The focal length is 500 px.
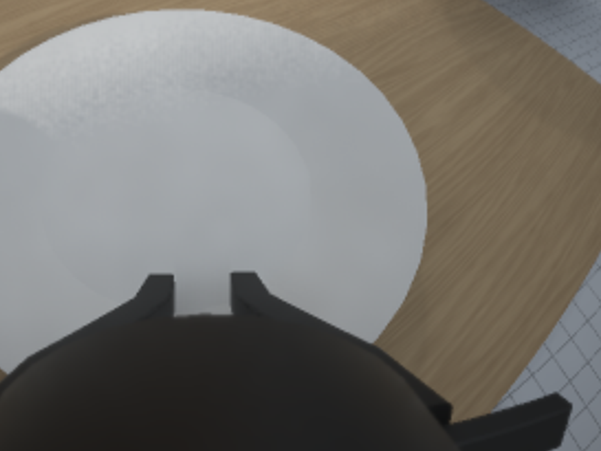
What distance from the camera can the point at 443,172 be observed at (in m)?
0.202

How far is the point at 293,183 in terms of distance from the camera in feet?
0.600

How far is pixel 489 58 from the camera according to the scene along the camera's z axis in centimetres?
25.2

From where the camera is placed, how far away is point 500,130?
22.2cm

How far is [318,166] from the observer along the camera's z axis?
0.187 meters

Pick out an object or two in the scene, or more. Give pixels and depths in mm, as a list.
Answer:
- plate [172,181]: 175 mm

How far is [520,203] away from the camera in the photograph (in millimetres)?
200

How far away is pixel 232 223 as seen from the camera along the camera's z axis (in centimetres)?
17.0
